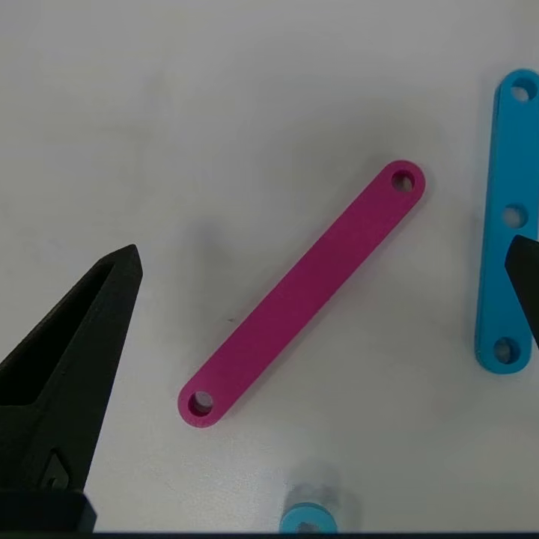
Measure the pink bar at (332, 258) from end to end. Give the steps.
Real size ≈ 12.7 cm
Edges: (185, 420), (417, 166)
Size in the image = √((417 − 185)² + (420 − 166)²) = 344 px
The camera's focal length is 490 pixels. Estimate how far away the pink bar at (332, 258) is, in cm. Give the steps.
Depth = focal length × real size ÷ size in the image = 490 × 12.7 ÷ 344 = 18.1 cm
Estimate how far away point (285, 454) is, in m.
0.180
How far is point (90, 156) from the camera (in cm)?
19.7
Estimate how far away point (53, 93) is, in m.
0.201
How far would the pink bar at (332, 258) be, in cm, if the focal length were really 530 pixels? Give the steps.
Depth = focal length × real size ÷ size in the image = 530 × 12.7 ÷ 344 = 19.6 cm
